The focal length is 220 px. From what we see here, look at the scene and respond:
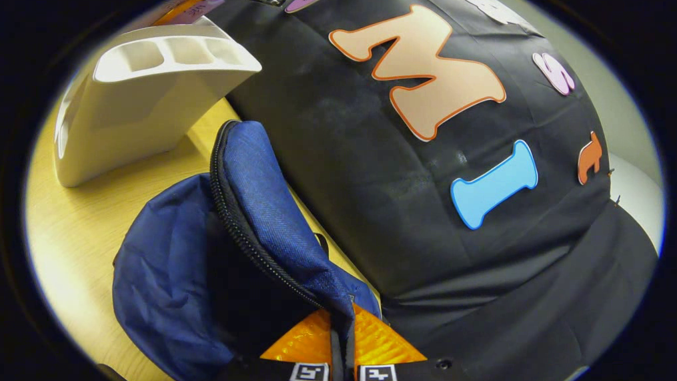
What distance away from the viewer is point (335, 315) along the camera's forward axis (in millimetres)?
99

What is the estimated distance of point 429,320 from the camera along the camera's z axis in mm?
572

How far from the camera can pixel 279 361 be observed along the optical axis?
56 millimetres

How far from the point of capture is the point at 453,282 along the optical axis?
0.520 meters

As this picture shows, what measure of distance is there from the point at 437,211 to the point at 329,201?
267 mm

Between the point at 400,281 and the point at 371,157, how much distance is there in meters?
0.404

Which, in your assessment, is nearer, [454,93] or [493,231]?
[454,93]

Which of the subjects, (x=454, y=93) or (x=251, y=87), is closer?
(x=454, y=93)

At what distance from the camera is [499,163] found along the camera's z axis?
42.4cm

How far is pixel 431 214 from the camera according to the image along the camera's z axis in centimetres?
48.2

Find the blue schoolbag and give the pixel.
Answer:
[185, 282]

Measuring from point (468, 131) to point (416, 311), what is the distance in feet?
2.074

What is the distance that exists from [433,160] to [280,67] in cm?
44.3

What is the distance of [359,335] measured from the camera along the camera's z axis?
0.274 ft

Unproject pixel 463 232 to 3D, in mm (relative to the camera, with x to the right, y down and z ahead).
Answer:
(328, 116, 481)

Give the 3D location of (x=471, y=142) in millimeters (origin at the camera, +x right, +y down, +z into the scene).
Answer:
(306, -137, 422)

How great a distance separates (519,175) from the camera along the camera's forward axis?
422mm

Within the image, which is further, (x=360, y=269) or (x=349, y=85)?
(x=360, y=269)
